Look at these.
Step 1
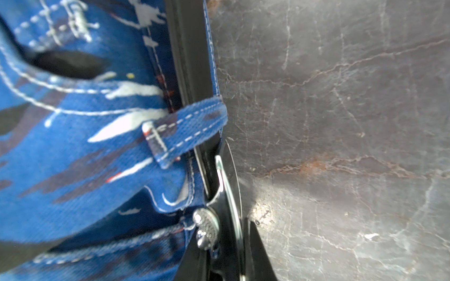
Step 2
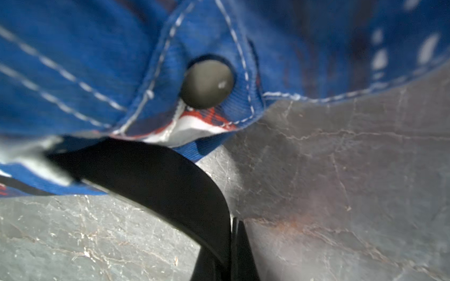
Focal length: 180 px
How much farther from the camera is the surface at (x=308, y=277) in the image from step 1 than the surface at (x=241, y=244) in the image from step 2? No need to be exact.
5cm
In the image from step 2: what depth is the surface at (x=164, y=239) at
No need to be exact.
12cm
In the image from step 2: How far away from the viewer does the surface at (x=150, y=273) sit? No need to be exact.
13cm
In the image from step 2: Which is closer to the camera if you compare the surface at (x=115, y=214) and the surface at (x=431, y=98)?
the surface at (x=431, y=98)
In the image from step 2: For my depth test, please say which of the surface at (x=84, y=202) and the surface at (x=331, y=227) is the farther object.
the surface at (x=84, y=202)
